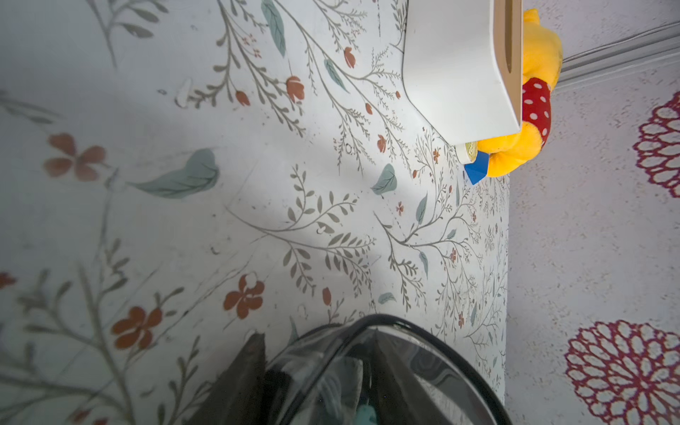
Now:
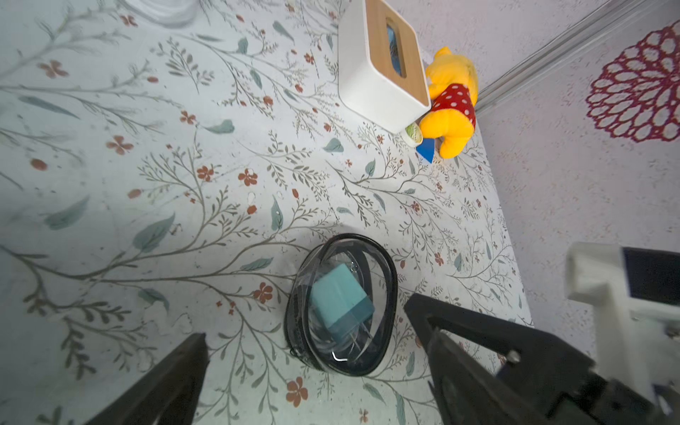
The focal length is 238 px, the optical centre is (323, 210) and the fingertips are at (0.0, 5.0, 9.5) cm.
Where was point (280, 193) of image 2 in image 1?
[303, 308]
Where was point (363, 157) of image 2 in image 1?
[416, 193]
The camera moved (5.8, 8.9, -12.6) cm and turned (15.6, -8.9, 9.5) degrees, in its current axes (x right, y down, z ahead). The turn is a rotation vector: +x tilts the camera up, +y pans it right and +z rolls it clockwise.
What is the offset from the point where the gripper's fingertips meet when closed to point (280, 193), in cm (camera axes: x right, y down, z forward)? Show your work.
In image 1: (303, 308)
Lens distortion: small
Without the rotation = (303, 308) rotated by (-15.6, 8.9, -9.5) degrees = (365, 395)
Disparity in y = 395 − 193 = 202 px
Pixels from centre = 395 − 210 = 185 px
Depth = (focal length × move down − pixels from centre × move ahead) / disparity = (238 × 8.9 − 185 × (-12.6)) / 202 = (2118.2 − (-2331)) / 202 = 4449.2 / 202 = 22.0 cm
Right of the camera ≈ -4.0 cm
Down from the camera ≈ -1.4 cm
From the fingertips = (right, down, depth) − fingertips = (-4.0, -1.4, 22.0) − (0.0, 5.0, 9.5) = (-4.0, -6.4, 12.5) cm
Would the fingertips close on that exact spot? no
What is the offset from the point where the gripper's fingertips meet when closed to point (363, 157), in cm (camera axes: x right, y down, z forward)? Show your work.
In image 1: (416, 193)
Lens distortion: small
Without the rotation = (416, 193) rotated by (-15.6, 8.9, -9.5) degrees = (464, 240)
Disparity in x = 464 − 363 = 101 px
Pixels from centre = 464 − 323 = 141 px
Depth = (focal length × move right − pixels from centre × move ahead) / disparity = (238 × 5.8 − 141 × (-12.6)) / 101 = (1380.4 − (-1776.6)) / 101 = 3157 / 101 = 31.3 cm
Right of the camera ≈ 5.2 cm
Down from the camera ≈ -6.6 cm
From the fingertips = (right, down, depth) − fingertips = (5.2, -6.6, 31.3) − (0.0, 5.0, 9.5) = (5.2, -11.6, 21.8) cm
Would the fingertips close on that exact spot? no
